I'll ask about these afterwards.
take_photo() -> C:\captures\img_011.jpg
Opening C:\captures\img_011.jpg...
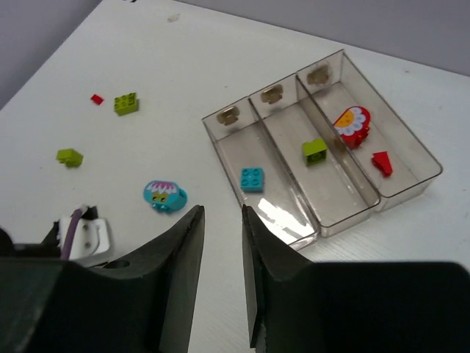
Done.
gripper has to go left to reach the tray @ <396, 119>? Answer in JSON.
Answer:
{"answer": false}
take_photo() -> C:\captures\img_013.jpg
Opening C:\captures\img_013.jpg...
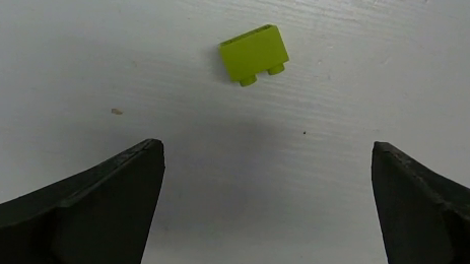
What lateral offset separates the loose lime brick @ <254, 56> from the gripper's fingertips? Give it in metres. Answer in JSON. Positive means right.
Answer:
{"right_m": -0.008}
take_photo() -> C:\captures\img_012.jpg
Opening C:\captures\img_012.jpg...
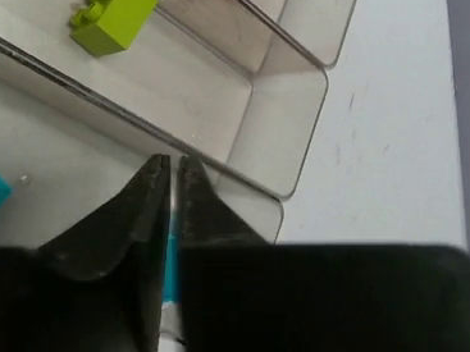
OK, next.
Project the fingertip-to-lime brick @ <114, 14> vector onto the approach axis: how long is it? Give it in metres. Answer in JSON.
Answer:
{"answer_m": 0.102}
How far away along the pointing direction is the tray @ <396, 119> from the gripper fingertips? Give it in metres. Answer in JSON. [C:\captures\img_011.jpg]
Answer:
{"answer_m": 0.216}
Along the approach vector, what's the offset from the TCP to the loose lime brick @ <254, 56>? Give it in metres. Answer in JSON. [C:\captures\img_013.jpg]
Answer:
{"answer_m": 0.065}
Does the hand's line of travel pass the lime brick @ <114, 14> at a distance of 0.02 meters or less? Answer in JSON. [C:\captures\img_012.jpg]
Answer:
{"answer": false}
